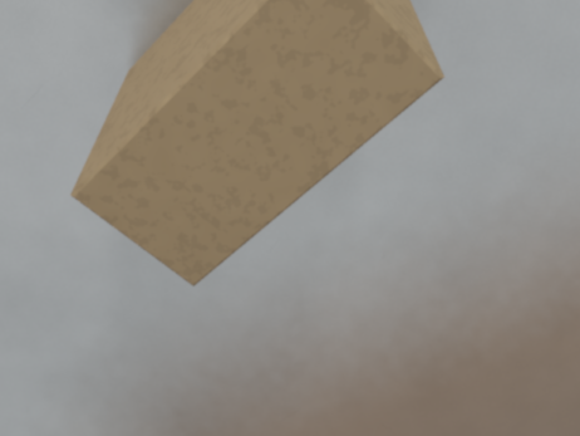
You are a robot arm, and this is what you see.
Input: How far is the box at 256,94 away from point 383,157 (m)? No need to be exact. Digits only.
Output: 0.10
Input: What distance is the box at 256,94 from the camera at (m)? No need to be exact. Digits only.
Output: 0.16
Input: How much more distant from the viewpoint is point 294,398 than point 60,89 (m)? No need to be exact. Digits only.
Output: 0.08
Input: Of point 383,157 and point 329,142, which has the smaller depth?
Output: point 329,142
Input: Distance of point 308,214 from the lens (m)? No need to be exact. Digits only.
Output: 0.27
